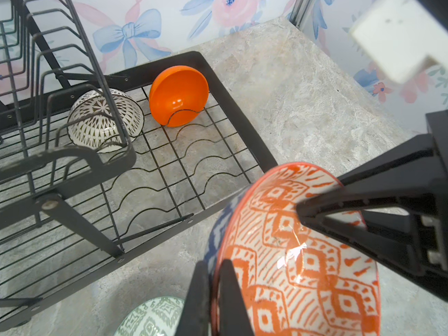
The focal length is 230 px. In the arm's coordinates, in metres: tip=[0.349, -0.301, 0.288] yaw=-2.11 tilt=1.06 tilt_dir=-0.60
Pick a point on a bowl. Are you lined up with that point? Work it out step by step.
Bowl: at (298, 250)
Going straight down, the gripper lands at: (193, 292)
Offset right in the image ≈ 0.061 m
Offset up in the image ≈ 0.015 m
Image right, in the arm's axes = (cos(yaw), sin(yaw)) = (cos(-2.11), sin(-2.11)) = (-0.513, -0.858)
Image up, in the arm's axes = (-sin(yaw), cos(yaw)) = (0.858, -0.513)
Move = offset right × image right + offset up × image up = 0.061 × (-0.513, -0.858) + 0.015 × (0.858, -0.513) = (-0.018, -0.060) m
Goal = tip + move = (0.349, -0.301) + (-0.018, -0.060) = (0.331, -0.361) m
Distance to move = √((-0.018)² + (-0.060)²) = 0.063 m
Lined up (within 0.02 m)? 0.063 ≥ 0.02, so no
